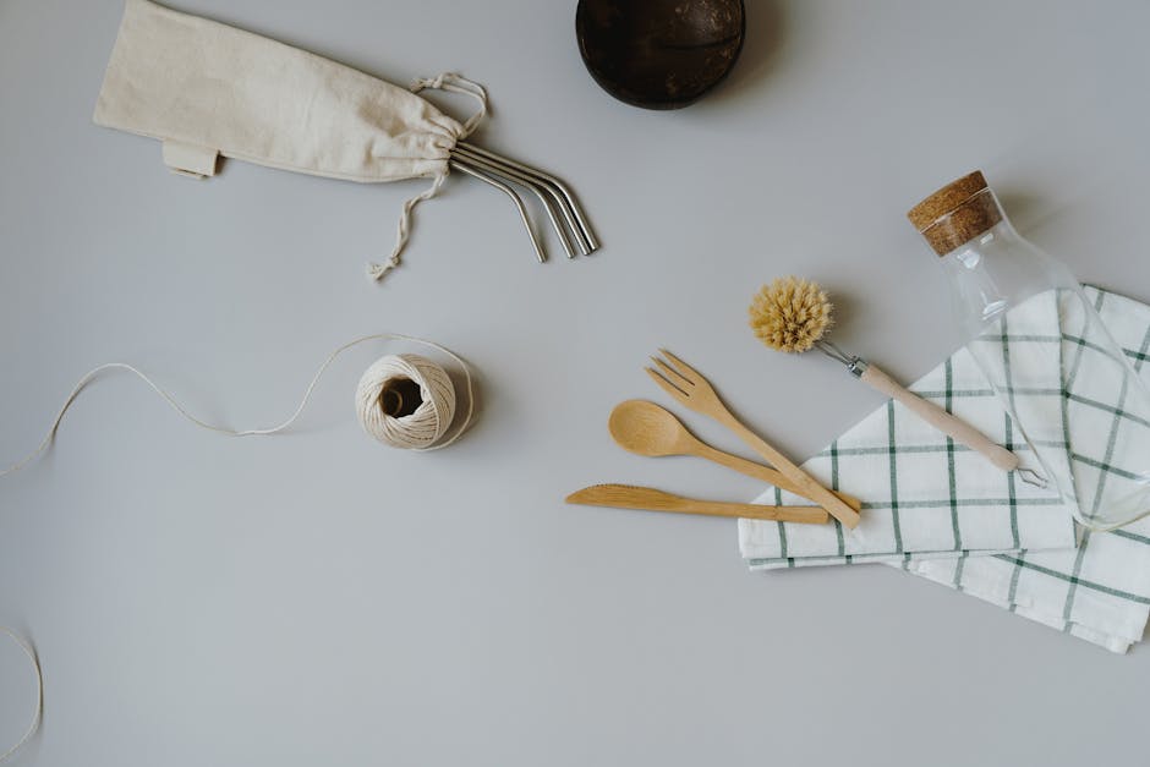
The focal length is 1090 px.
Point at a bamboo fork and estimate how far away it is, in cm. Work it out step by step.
Position in the image: (713, 407)
Opposite edges: (652, 359), (855, 525)
Size in the image = √((855 - 652)² + (525 - 359)²) = 262 px
True size ≈ 19.8 cm
Depth = focal length · true size / size in the image = 1090 · 19.8 / 262 = 82.4 cm
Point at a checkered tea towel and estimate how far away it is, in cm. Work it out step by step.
Position in the image: (932, 475)
Opposite edges: (754, 568), (1057, 409)
Size in the image = √((1057 - 754)² + (568 - 409)²) = 342 px
True size ≈ 25.3 cm
Depth = focal length · true size / size in the image = 1090 · 25.3 / 342 = 80.6 cm
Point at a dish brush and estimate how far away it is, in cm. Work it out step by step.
Position in the image: (809, 328)
Opposite edges: (757, 294), (1041, 485)
Size in the image = √((1041 - 757)² + (485 - 294)²) = 342 px
True size ≈ 24.9 cm
Depth = focal length · true size / size in the image = 1090 · 24.9 / 342 = 79.4 cm
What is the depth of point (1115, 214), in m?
0.809
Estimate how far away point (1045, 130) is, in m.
0.818
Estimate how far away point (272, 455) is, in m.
0.859
